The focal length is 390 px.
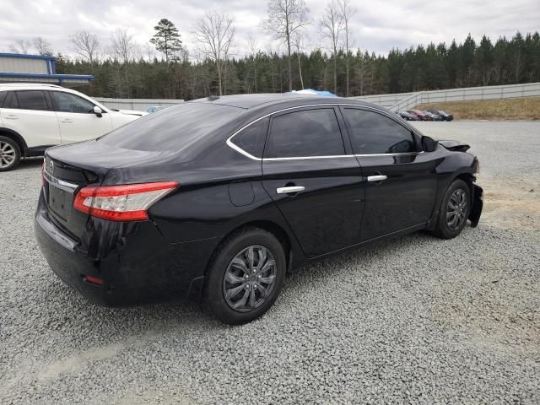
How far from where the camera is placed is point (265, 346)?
8.76 feet

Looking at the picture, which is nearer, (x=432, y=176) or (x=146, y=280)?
(x=146, y=280)

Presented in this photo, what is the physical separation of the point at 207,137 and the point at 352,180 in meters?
1.34

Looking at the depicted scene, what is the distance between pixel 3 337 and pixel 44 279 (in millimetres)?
909

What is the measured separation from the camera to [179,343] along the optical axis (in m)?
2.70

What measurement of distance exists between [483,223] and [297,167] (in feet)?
11.7

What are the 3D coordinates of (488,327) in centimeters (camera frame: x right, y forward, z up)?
(161, 289, -92)

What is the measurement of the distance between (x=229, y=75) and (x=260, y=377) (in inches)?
2509

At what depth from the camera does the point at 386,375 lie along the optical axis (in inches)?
94.0

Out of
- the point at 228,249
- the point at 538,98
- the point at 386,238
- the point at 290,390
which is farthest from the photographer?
the point at 538,98

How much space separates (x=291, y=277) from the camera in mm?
3730

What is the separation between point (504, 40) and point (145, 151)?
95.6m

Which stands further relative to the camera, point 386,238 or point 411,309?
point 386,238

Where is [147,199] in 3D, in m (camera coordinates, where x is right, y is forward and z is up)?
(-0.74, 2.38, 0.02)

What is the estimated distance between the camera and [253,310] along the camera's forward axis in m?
2.92

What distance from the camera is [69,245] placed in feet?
8.24

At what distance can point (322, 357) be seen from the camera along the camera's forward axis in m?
2.55

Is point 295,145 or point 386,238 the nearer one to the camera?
point 295,145

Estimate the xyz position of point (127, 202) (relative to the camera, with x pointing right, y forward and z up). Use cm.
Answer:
(-84, 233, 0)

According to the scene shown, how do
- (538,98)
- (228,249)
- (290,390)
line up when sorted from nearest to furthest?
(290,390) → (228,249) → (538,98)

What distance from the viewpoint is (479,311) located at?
3104mm

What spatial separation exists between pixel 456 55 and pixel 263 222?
88124 millimetres

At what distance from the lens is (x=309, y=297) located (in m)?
3.34
